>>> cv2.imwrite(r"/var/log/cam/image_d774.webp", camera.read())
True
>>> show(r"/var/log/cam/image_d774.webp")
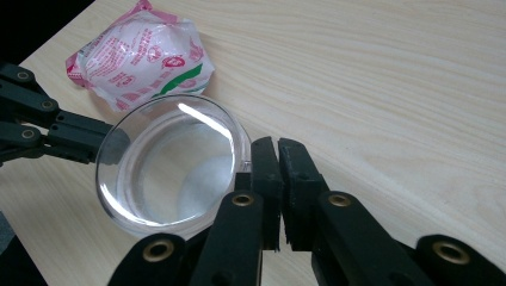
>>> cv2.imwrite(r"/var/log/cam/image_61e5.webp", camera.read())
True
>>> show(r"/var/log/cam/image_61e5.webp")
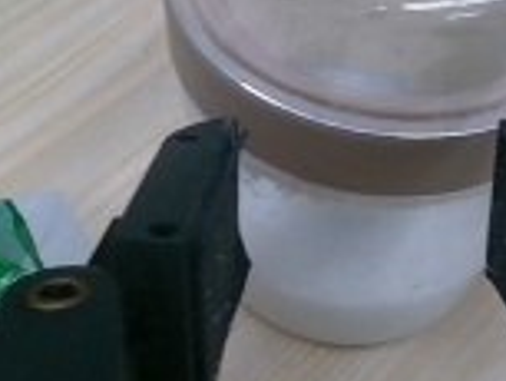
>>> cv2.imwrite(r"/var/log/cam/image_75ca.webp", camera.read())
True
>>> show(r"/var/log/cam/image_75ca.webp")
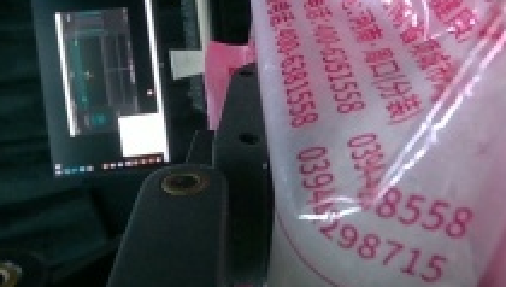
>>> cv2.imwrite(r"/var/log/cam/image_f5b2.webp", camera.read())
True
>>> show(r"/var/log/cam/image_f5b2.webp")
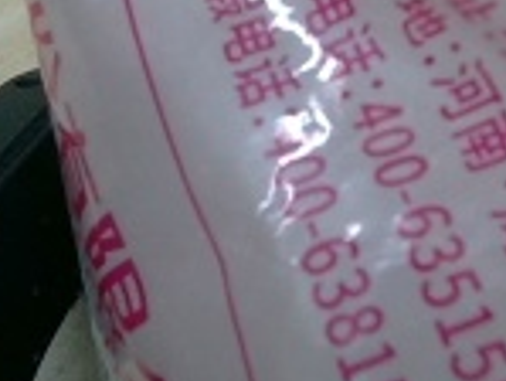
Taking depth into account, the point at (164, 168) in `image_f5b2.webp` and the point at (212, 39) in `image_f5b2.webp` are 12 millimetres apart.
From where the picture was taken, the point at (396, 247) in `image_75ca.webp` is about 65 millimetres away.
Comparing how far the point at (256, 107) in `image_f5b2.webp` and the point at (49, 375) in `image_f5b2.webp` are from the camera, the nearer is the point at (256, 107) in `image_f5b2.webp`.
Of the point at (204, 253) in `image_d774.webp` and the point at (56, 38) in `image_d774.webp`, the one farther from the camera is the point at (56, 38) in `image_d774.webp`.
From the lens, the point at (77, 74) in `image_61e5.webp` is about 231 millimetres away.
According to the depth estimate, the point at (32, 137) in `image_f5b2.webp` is 79 millimetres from the camera.
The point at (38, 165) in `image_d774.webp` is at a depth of 291 millimetres.
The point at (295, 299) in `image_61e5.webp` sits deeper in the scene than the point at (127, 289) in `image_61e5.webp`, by 85 millimetres.
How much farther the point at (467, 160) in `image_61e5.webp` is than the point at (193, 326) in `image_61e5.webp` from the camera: 32 millimetres.
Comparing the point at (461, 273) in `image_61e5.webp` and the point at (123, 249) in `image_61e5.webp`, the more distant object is the point at (461, 273) in `image_61e5.webp`.
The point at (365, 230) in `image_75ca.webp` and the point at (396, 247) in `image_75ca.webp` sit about 4 millimetres from each other.
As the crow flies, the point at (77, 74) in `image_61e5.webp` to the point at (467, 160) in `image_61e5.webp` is 150 millimetres.
